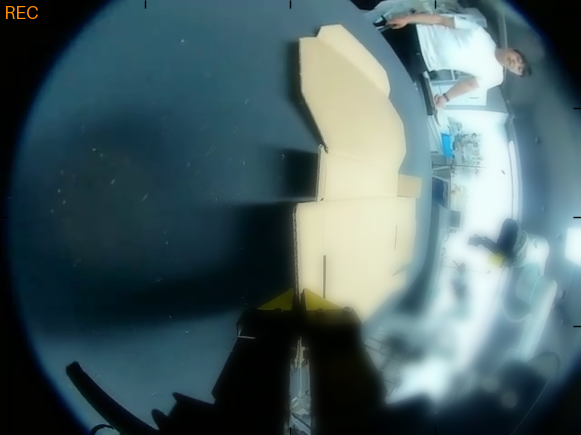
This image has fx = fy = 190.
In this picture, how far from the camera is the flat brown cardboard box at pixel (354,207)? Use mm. 183 millimeters
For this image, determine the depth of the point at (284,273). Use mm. 135 millimeters
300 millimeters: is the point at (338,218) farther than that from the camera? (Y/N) N
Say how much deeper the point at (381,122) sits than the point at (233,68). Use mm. 140 millimeters
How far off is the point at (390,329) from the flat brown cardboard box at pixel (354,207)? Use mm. 2020 millimeters
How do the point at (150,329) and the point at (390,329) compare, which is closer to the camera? the point at (150,329)
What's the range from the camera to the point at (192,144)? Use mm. 82 millimeters
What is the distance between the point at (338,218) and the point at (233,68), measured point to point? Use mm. 144 millimeters
